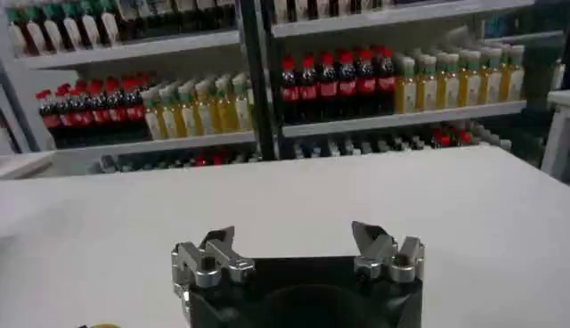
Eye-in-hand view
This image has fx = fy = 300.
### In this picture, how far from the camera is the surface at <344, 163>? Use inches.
About 23.2 inches

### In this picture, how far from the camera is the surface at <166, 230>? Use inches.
About 17.1 inches

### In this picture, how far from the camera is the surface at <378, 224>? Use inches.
About 15.4 inches

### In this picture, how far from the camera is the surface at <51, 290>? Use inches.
About 13.5 inches

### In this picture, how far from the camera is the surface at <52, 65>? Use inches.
About 43.3 inches

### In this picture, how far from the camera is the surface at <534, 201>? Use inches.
About 15.7 inches

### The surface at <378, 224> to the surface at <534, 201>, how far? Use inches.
About 8.6 inches

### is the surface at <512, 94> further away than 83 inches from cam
No

